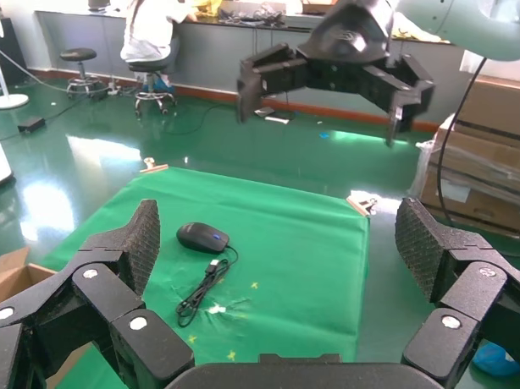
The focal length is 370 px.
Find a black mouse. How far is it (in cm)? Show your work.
Location: (202, 236)
Edges: (177, 231), (228, 243)
Size in pixels = √((228 − 177)² + (243 − 231)²) = 52 px
Actual size ≈ 10.8 cm
Distance from the camera = focal length × actual size ÷ size in pixels = 370 × 10.8 ÷ 52 = 76.8 cm
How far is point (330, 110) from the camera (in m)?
3.272
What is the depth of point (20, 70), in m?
3.991
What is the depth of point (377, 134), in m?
2.983
